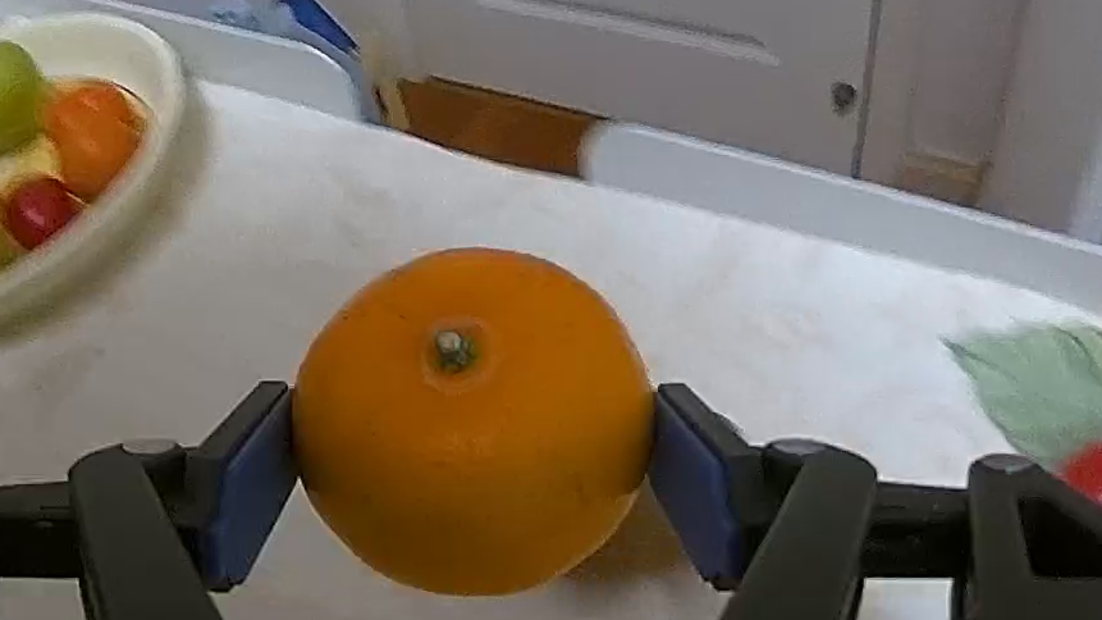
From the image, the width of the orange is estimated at 5.0 centimeters.
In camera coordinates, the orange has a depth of 11.9 centimeters.
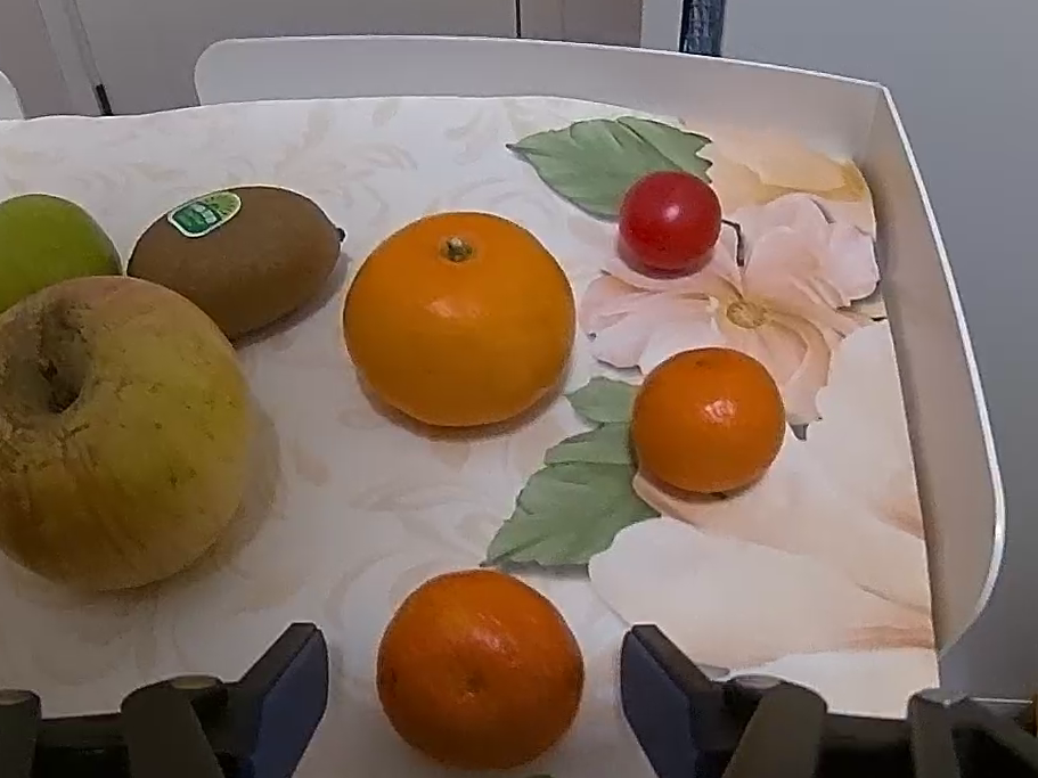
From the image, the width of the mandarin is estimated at 3.9 centimeters.
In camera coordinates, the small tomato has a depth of 24.5 centimeters.
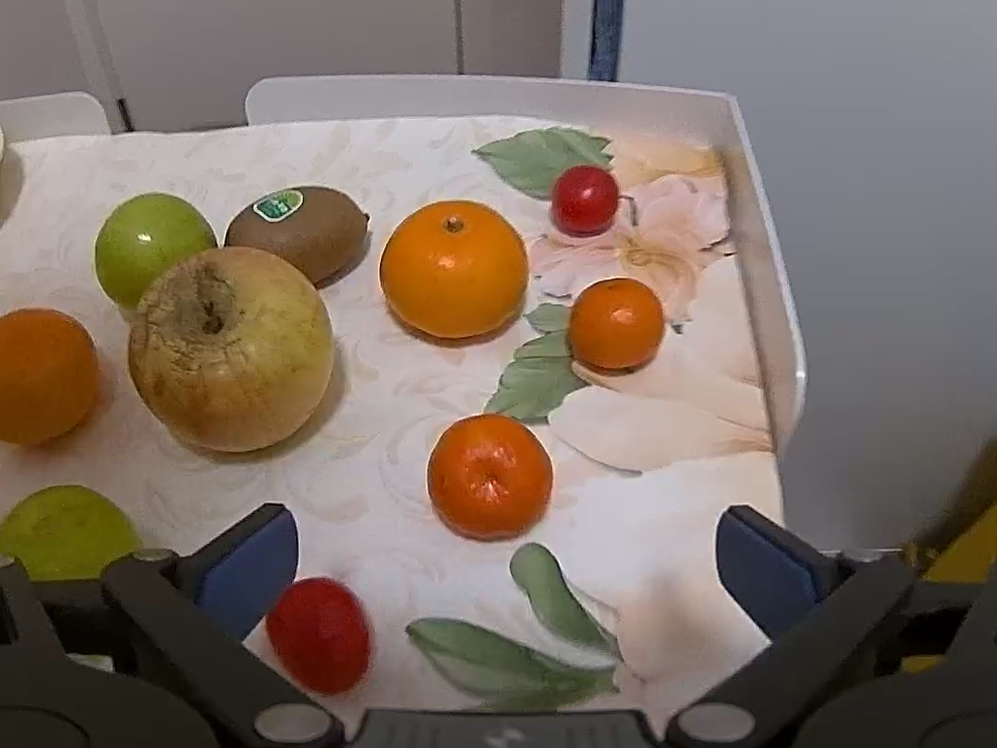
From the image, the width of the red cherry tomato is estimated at 3.2 centimeters.
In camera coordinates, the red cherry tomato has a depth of 32.5 centimeters.
